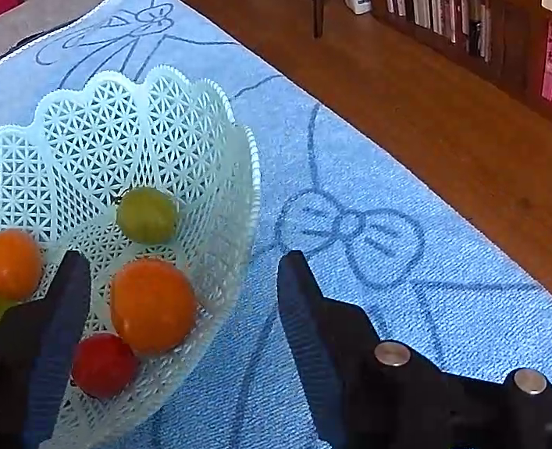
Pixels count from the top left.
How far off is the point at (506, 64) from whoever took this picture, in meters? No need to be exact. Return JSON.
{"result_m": 1.33}

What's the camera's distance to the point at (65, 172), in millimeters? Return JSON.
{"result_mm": 266}

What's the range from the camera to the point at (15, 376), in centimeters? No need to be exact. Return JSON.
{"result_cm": 7}

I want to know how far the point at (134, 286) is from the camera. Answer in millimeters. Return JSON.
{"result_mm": 186}

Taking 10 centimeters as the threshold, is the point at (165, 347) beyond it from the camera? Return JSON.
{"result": true}

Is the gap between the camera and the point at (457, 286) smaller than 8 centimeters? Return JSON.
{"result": false}

